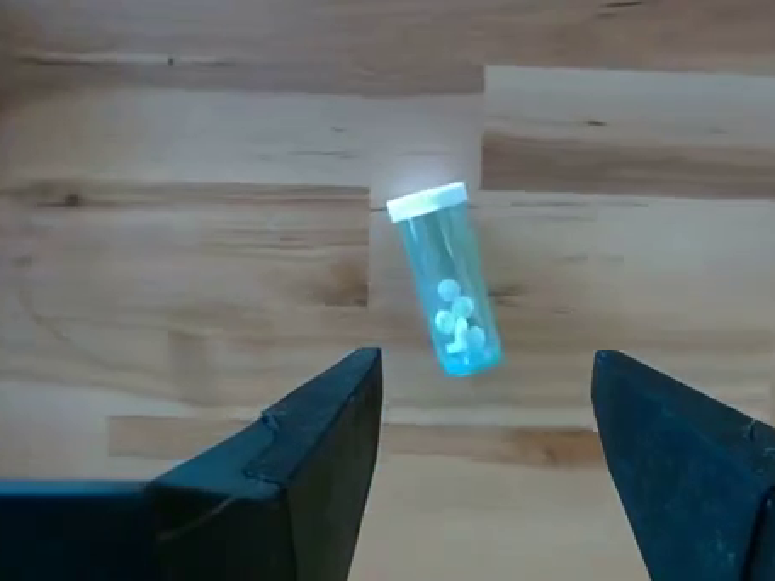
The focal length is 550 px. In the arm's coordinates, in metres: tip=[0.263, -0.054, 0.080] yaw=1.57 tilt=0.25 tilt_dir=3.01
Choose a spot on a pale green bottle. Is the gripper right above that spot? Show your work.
Pale green bottle: at (447, 282)
Going straight down, the gripper lands at: (469, 312)
Gap right in the picture ≈ -0.008 m
Gap up in the picture ≈ 0.010 m
Picture right, in the arm's axes = (cos(yaw), sin(yaw)) = (cos(1.57), sin(1.57)) = (0.001, 1.000)
Picture up, in the arm's axes = (-sin(yaw), cos(yaw)) = (-1.000, 0.001)
Move = gap right × picture right + gap up × picture up = -0.008 × (0.001, 1.000) + 0.010 × (-1.000, 0.001) = (-0.010, -0.008) m
Goal = tip + move = (0.263, -0.054) + (-0.010, -0.008) = (0.253, -0.062) m
Length of the move = √((-0.010)² + (-0.008)²) = 0.013 m
Lined up (within 0.02 m)? 0.013 < 0.02, so yes
